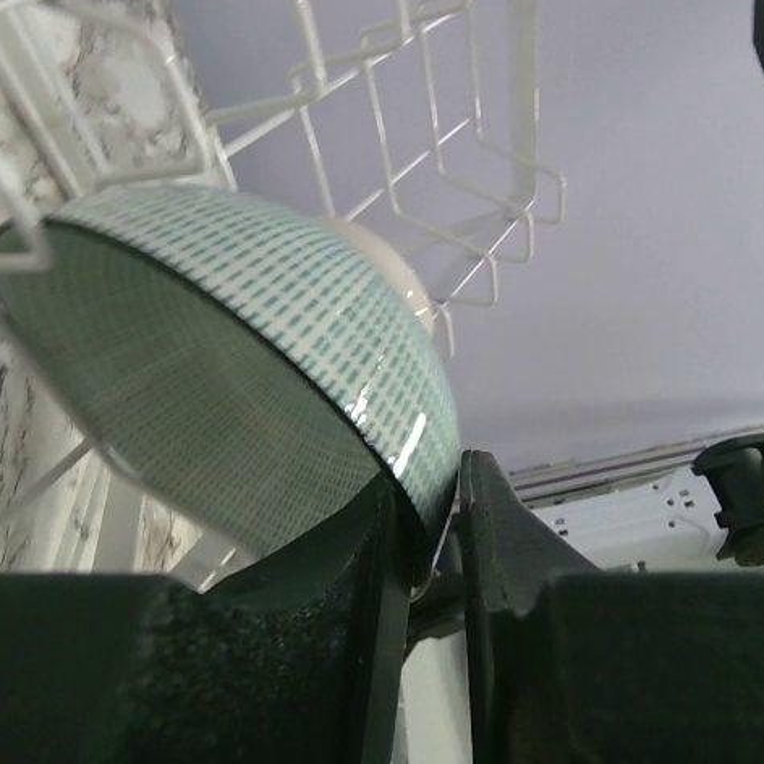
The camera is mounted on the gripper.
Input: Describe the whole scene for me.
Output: A dark gripper is holding the rim of a teal and white patterned bowl, which sits tilted by a white wire rack. There is a marble-patterned surface on the left and a plain pale lavender-grey background on the right. Part of some white equipment with black fittings shows at the lower right.
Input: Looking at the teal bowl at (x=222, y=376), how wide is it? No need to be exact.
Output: 8 centimetres.
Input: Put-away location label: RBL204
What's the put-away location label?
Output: The put-away location label is RBL204.
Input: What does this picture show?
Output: A close-up of dark gripper jaws at the edge of a patterned bowl next to a white wire rack.
